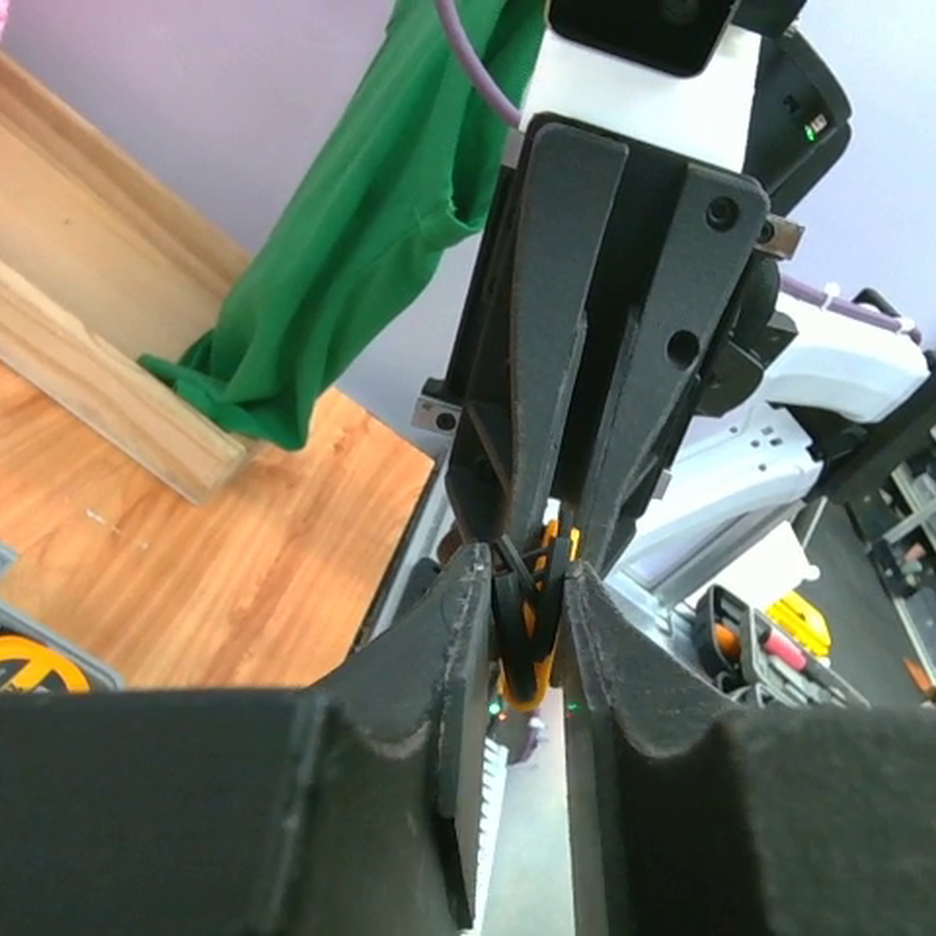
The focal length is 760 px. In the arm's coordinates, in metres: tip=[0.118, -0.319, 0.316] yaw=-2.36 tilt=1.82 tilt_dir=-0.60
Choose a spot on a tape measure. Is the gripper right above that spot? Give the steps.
Tape measure: pixel (8, 663)
Spot straight below the gripper: (526, 569)
Offset right in the picture ≈ -0.090 m
Offset up in the picture ≈ 0.124 m (measured parallel to the ground, though from here the point appears below the landing spot)
Picture right, in the arm's axes = (cos(yaw), sin(yaw)) = (cos(-2.36), sin(-2.36)) = (-0.710, -0.704)
Picture up, in the arm's axes = (-sin(yaw), cos(yaw)) = (0.704, -0.710)
Move = offset right × picture right + offset up × picture up = -0.090 × (-0.710, -0.704) + 0.124 × (0.704, -0.710) = (0.151, -0.025) m
Target = tip + move = (0.118, -0.319) + (0.151, -0.025) = (0.269, -0.344) m
Distance to move = √(0.151² + (-0.025)²) = 0.153 m
Lined up (within 0.02 m)? 0.153 ≥ 0.02, so no
